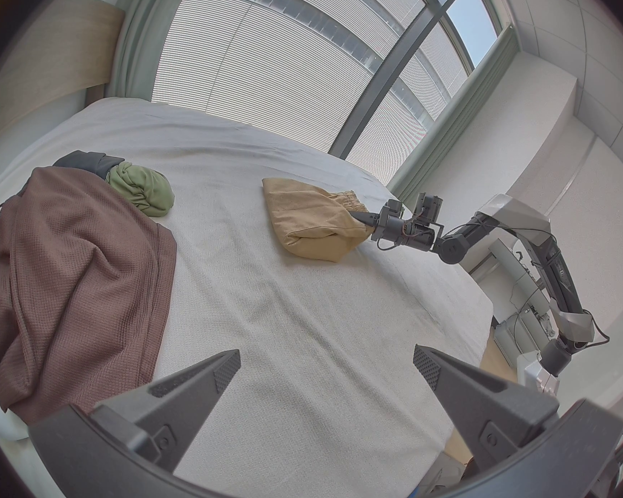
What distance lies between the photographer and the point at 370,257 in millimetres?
448

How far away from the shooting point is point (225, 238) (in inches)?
11.13

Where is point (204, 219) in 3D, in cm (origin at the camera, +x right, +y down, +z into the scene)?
(-17.9, -5.0, 28.7)

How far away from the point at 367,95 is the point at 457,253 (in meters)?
1.473

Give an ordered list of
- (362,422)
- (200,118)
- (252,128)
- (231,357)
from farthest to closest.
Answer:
(252,128) → (200,118) → (362,422) → (231,357)

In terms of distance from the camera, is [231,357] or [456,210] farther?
[456,210]

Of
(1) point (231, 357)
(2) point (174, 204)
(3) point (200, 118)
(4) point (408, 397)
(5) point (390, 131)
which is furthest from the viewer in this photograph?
(5) point (390, 131)

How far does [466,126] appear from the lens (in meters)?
1.390

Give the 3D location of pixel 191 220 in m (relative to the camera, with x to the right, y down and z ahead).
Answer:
(-0.195, -0.048, 0.274)

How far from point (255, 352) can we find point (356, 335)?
0.507 ft

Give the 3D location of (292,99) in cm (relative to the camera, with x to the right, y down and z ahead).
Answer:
(-14.0, -100.7, 105.9)

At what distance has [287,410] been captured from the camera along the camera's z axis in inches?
5.90

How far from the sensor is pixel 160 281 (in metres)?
0.176

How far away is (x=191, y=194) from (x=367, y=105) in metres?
1.466

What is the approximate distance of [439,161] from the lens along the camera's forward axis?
1.645 metres

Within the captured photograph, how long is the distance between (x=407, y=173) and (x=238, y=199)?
1.823 m

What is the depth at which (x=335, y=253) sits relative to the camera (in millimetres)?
353

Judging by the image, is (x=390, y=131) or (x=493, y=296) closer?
(x=390, y=131)

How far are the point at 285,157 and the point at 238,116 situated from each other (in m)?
0.664

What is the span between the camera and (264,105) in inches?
40.25

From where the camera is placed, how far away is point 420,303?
409mm

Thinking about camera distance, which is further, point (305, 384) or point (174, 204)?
point (174, 204)

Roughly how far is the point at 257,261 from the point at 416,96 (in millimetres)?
1929
